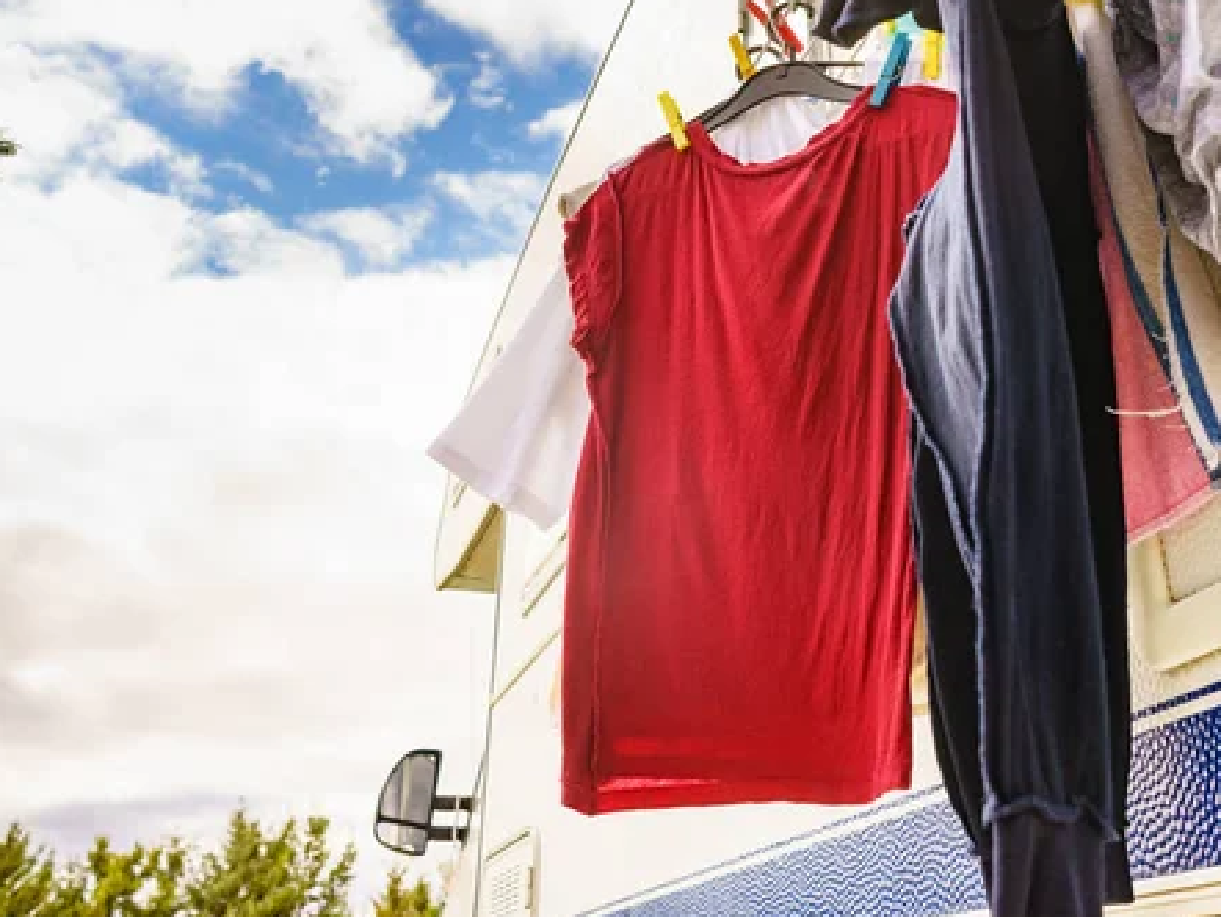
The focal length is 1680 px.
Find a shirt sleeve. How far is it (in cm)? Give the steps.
Position in the image: (526, 418)
Opposite edges: (501, 506), (562, 272)
Size in the image = sqrt((562 - 501)^2 + (506 - 272)^2) = 242 px
Physical size: about 21.8 cm
Depth = focal length * physical size / size in the image = 1680 * 21.8 / 242 = 151.3 cm
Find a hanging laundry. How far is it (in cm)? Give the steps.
Position in the image: (744, 470)
Opposite edges: (716, 802), (772, 161)
Size in the image = sqrt((772 - 716)^2 + (802 - 161)^2) = 643 px
Physical size: about 51.7 cm
Depth = focal length * physical size / size in the image = 1680 * 51.7 / 643 = 135.1 cm
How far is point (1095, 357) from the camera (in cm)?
111.8
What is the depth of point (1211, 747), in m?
1.13
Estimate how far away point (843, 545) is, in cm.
130.3
